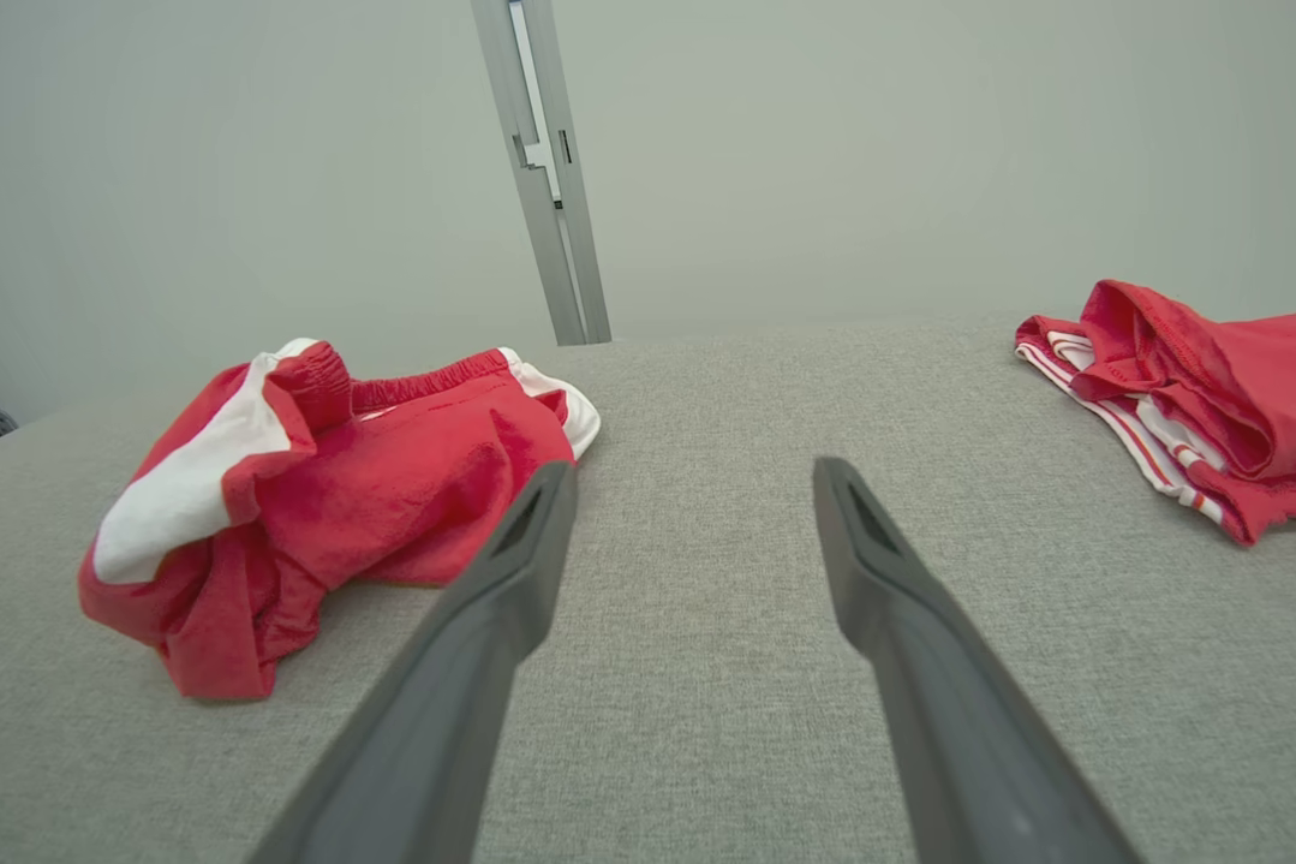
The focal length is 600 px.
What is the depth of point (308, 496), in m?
0.23
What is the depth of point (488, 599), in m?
0.08
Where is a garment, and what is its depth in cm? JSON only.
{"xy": [322, 477], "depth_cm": 23.3}
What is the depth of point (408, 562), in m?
0.25
